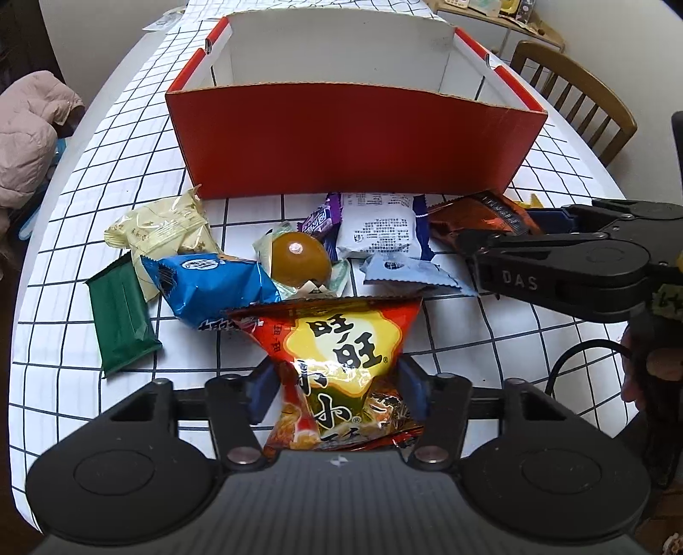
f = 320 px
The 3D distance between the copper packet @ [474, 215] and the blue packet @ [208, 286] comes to 0.18 m.
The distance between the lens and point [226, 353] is 0.20 m.
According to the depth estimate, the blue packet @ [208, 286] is 0.15 m from the camera.
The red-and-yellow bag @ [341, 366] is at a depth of 0.13 m.
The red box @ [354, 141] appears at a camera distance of 0.21 m.
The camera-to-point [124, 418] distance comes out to 0.07 m.
